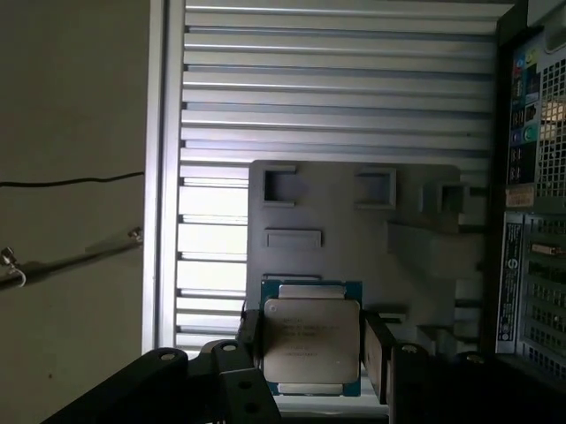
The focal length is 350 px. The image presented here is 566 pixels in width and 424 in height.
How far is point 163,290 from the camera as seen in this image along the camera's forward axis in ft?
1.23

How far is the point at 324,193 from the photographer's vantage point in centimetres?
35.8

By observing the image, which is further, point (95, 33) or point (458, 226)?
point (95, 33)

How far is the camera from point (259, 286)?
14.14 inches

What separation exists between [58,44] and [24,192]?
1.686 feet

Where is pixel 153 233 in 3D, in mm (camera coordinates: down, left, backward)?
(18, 137, -367)

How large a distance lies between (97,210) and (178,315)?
0.98 metres

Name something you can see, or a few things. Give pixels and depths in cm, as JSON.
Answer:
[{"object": "cpu", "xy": [311, 339], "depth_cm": 15.5}]

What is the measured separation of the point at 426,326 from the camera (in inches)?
14.26

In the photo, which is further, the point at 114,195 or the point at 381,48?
the point at 114,195

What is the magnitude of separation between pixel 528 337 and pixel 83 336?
1324 millimetres

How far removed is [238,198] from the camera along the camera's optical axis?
367 millimetres

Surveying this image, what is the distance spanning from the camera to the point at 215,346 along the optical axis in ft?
0.39

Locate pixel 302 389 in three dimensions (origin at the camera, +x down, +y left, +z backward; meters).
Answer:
(0.078, -0.009, -0.156)

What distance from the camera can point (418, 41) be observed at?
14.04 inches

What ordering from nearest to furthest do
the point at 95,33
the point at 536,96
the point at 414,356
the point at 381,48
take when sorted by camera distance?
the point at 414,356, the point at 536,96, the point at 381,48, the point at 95,33

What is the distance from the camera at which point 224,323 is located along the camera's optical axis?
0.37 metres

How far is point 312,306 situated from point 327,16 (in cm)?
32.1
